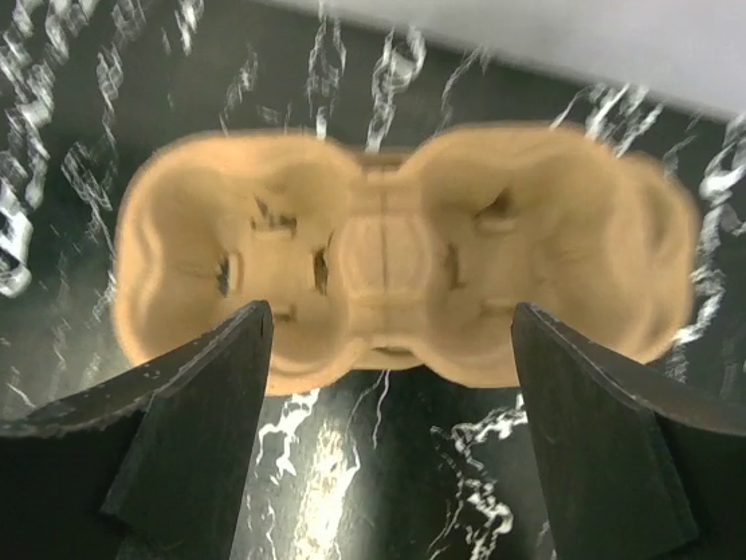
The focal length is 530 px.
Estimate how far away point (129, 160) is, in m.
0.316
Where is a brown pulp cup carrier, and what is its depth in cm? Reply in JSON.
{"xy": [393, 261], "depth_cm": 20.6}
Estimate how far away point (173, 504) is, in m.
0.084
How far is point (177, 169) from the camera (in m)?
0.215
